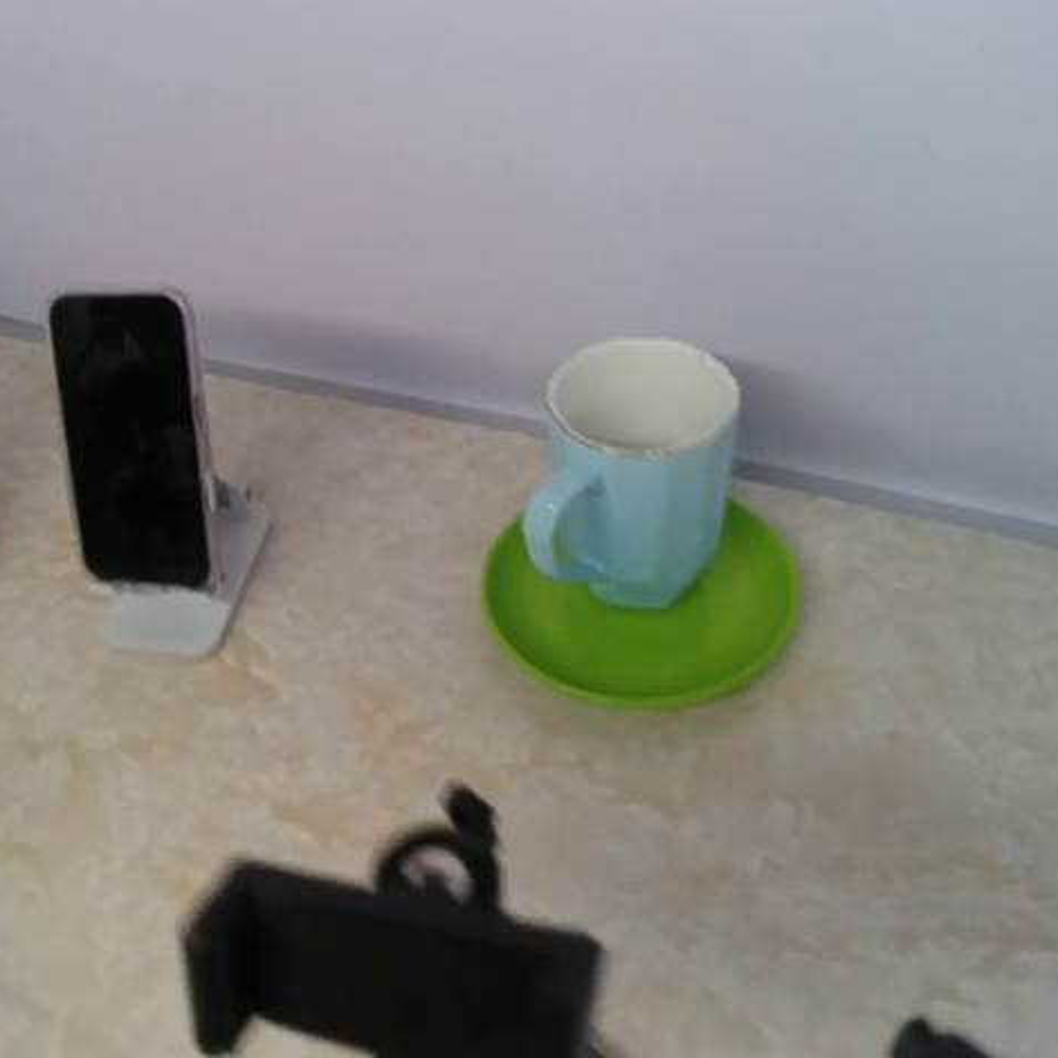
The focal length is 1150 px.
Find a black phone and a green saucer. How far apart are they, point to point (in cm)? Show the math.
Black phone: at (126, 356), depth ≈ 51.6 cm
Green saucer: at (654, 659), depth ≈ 51.8 cm
Gap across the image ≈ 28.0 cm
Depth gap = 51.8 − 51.6 = 0.2 cm
Straight-line distance = √(gap across the image² + depth gap²) = √(28.0² + 0.2²) = 28.0 cm
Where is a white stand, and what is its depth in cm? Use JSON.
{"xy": [151, 618], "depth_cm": 58.5}
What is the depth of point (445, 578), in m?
0.58
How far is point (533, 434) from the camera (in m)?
0.66
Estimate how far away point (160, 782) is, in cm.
51.4
